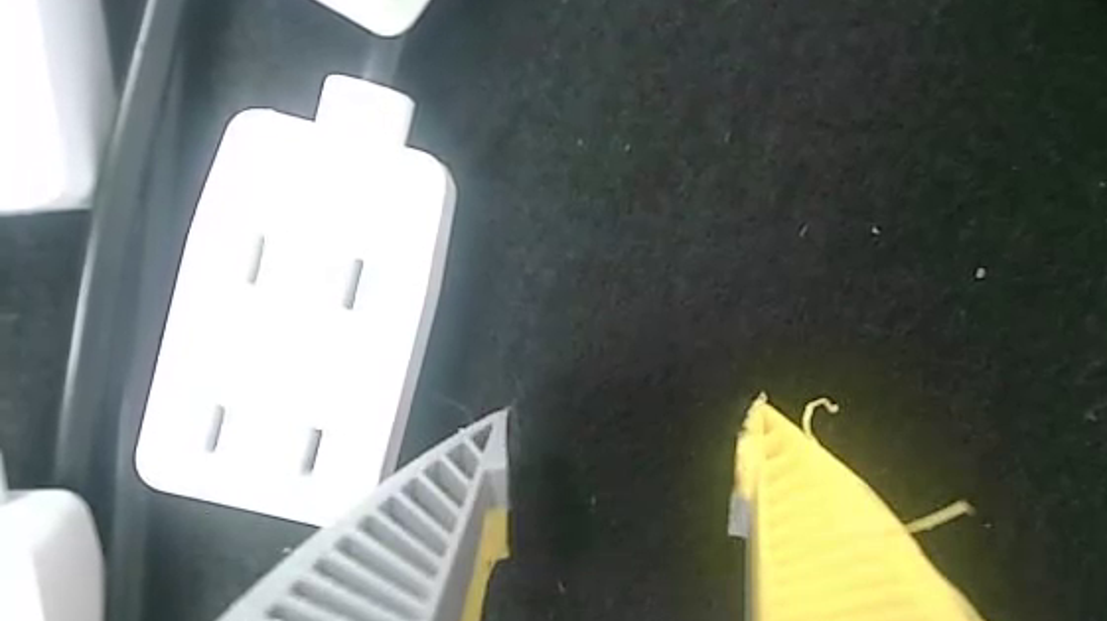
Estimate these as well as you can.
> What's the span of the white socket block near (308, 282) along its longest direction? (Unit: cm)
I'd say 5.4 centimeters.
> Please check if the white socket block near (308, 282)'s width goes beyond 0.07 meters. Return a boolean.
false
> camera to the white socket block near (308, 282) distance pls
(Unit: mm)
The depth is 108 millimeters.
